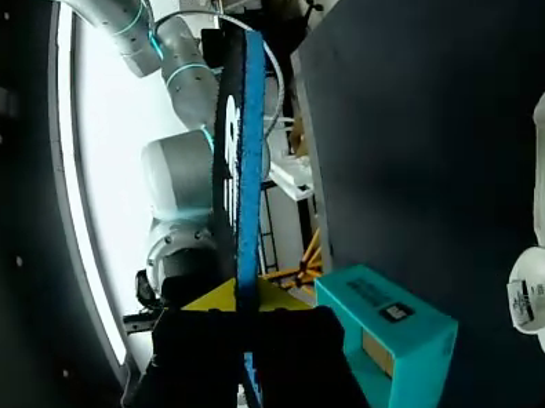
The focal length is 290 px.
(1) Report the depth value at the spot at (100, 301). Measure in feet. Reply in plain English.
Solution: From where the picture was taken, the spot at (100, 301) is about 9 feet away.
(2) How far does the camera sit from the spot at (62, 22), in feet? Reply in plain English.
Solution: Along the camera's viewing axis, the spot at (62, 22) is 7 feet out.
(3) The spot at (385, 197) closer than 1 foot to the lens?
Solution: no
(4) Give the 3D distance separating the spot at (120, 376) and the spot at (385, 197). Measure in feet. Reply in plain English.
Solution: Taking depth into account, the spot at (120, 376) and the spot at (385, 197) are 12 feet apart.
(5) does the spot at (120, 376) exceed 4 feet in distance from the camera
Solution: yes
(6) From where this photo was taken, how far away is the spot at (73, 123), in feet? Reply in plain English.
Solution: In camera coordinates, the spot at (73, 123) has a depth of 9 feet.
